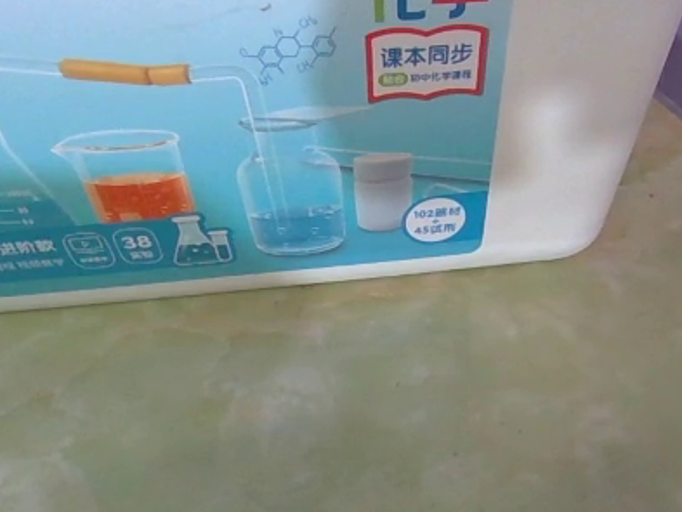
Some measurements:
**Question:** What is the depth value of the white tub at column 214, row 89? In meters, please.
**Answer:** Around 0.168m

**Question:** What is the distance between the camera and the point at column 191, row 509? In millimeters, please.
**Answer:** Around 176mm

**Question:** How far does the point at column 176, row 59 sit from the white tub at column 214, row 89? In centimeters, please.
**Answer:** Around 1.1cm

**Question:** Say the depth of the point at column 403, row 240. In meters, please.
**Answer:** Around 0.210m

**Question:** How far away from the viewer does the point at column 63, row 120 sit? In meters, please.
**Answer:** Around 0.172m

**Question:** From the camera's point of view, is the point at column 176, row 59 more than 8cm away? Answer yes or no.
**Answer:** Yes

